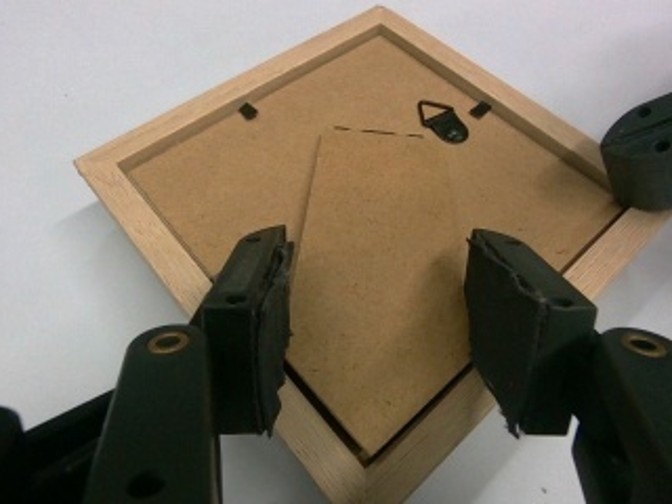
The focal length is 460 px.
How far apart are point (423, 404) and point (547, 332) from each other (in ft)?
0.114

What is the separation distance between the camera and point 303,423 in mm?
88

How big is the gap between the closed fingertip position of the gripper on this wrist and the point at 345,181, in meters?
0.028

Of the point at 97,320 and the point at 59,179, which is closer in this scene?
the point at 97,320

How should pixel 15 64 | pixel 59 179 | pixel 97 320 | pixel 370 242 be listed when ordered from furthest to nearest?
pixel 15 64 → pixel 59 179 → pixel 97 320 → pixel 370 242

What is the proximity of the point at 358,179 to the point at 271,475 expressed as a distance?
7.8 centimetres

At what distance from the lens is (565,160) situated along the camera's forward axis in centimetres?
13.1

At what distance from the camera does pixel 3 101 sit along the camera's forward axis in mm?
179

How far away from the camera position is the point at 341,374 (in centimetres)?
9.3

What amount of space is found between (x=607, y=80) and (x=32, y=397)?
0.237m

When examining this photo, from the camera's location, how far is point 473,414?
0.290ft

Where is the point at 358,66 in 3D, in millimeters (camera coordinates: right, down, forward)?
(7, -62, 151)

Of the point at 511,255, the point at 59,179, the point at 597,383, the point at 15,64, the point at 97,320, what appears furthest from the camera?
the point at 15,64

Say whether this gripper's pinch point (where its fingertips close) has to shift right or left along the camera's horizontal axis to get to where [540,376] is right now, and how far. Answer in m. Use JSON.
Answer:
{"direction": "right", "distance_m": 0.020}

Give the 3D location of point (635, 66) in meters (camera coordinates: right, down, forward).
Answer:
(0.131, -0.081, 0.197)

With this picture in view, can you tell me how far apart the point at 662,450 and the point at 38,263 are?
6.29 inches

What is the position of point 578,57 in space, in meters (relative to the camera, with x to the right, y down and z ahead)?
(0.107, -0.086, 0.199)

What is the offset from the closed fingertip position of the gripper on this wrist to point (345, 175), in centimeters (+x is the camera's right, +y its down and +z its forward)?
(-0.8, -2.7, 1.0)

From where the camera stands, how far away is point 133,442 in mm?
48

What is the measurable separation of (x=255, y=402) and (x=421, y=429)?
0.120 feet

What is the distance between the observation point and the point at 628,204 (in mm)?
118

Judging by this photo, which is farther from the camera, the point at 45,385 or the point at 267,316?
the point at 45,385

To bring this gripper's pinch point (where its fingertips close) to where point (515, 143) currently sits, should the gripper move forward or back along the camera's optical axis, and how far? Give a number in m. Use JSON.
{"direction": "forward", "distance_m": 0.022}

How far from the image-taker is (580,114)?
18.1 centimetres

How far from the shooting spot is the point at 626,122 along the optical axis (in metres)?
0.109

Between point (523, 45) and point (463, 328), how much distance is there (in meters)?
0.166

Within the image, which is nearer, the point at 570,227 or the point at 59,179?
the point at 570,227
